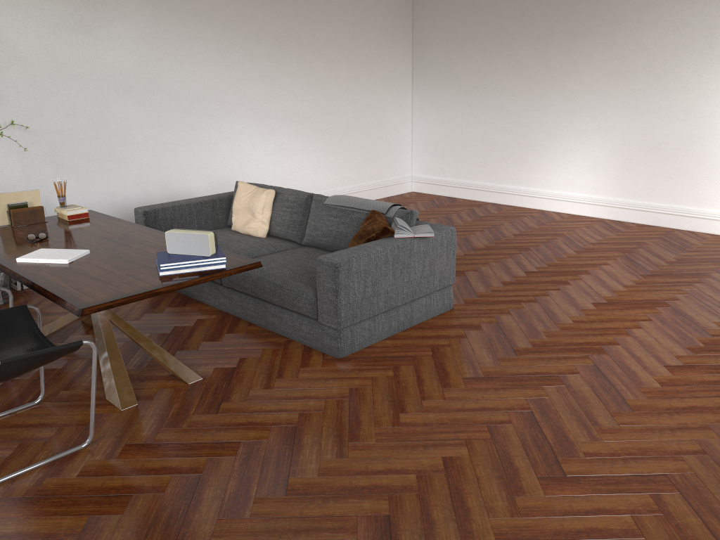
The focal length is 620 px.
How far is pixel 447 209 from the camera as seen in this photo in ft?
27.4

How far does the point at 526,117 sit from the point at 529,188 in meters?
0.91

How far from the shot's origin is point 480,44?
325 inches

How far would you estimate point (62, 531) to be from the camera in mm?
2513

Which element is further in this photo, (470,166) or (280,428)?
(470,166)

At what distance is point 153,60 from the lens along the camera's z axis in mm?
6333

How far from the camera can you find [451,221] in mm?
7666

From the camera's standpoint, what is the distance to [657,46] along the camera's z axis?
266 inches

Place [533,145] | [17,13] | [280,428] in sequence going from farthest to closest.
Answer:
[533,145], [17,13], [280,428]

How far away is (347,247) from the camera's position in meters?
4.66

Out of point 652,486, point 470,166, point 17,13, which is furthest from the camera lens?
point 470,166

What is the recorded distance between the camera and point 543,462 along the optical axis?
9.48 ft

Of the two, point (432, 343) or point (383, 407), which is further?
point (432, 343)

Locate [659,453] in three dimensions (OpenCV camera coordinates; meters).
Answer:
(1.41, 0.80, 2.94)

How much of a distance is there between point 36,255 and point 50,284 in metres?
0.57

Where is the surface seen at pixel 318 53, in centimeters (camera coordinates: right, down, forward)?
(-52, -289, 783)

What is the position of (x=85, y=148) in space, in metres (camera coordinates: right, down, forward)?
(-2.66, -1.31, 6.03)

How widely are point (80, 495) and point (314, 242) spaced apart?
287cm

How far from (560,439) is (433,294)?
1735 millimetres

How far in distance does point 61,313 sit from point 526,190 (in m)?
5.87

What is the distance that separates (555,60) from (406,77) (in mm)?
2276

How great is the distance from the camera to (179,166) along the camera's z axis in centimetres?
678

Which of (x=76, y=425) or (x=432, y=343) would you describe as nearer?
(x=76, y=425)
